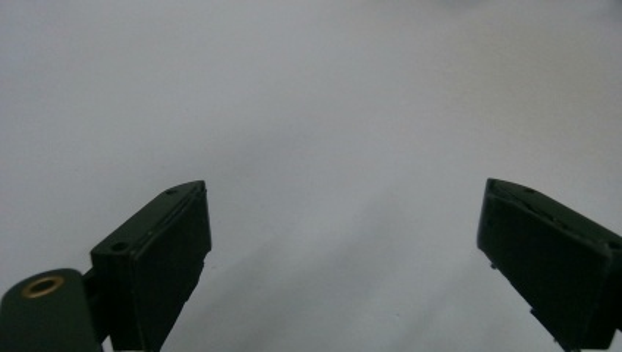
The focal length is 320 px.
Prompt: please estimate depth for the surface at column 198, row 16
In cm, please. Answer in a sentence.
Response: The estimated depth of the surface at column 198, row 16 from the camera is 24.0 centimeters.

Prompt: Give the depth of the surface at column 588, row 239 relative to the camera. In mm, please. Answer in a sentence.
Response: From the lens, the surface at column 588, row 239 is about 62 millimeters away.

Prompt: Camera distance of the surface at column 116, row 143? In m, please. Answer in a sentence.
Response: The surface at column 116, row 143 lies at roughly 0.160 meters from the camera.

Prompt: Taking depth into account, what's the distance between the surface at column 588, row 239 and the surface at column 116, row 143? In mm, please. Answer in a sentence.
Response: Taking depth into account, the surface at column 588, row 239 and the surface at column 116, row 143 are 184 millimeters apart.

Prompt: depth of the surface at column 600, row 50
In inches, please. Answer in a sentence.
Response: The z-distance from the camera to the surface at column 600, row 50 is 9.9 inches.

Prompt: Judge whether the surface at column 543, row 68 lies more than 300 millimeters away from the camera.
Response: No.

